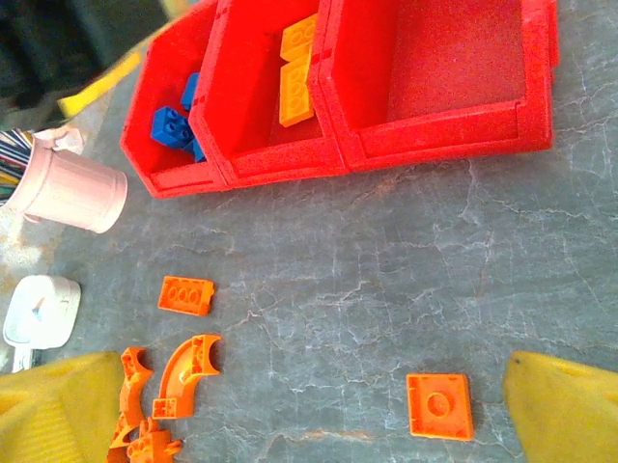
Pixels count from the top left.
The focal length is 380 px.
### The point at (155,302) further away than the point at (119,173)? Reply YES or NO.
NO

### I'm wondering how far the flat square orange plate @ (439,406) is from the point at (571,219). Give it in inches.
4.9 inches

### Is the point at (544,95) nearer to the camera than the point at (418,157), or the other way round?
the point at (544,95)

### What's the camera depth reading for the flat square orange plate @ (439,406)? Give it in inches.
8.1 inches

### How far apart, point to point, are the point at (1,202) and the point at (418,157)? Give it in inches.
17.6 inches

